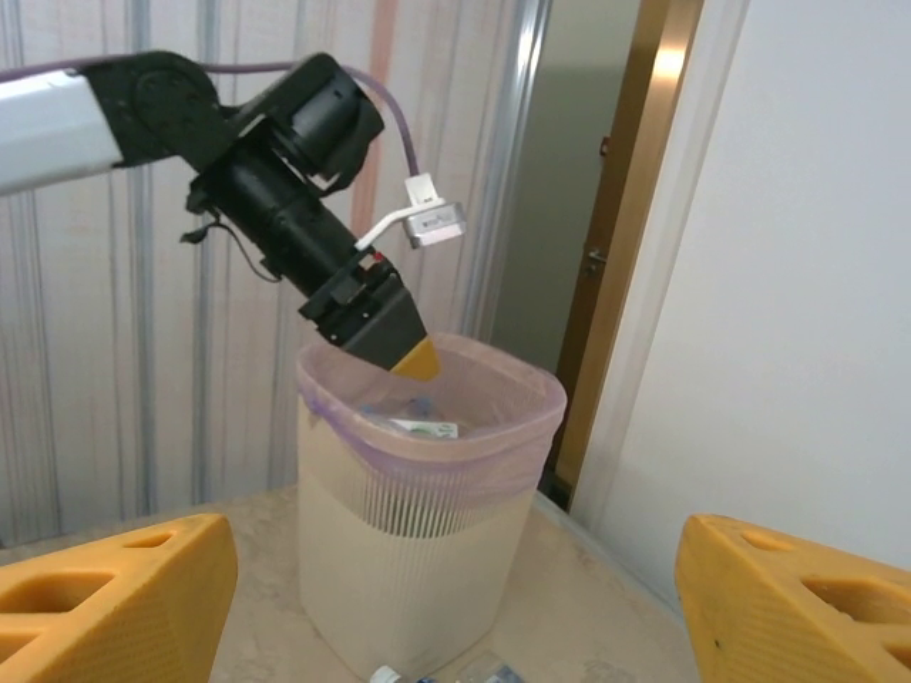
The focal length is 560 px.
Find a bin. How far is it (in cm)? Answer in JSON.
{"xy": [413, 518], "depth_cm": 48.6}
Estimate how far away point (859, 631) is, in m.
0.058
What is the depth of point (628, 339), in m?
0.876
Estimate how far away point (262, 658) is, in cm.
57.8
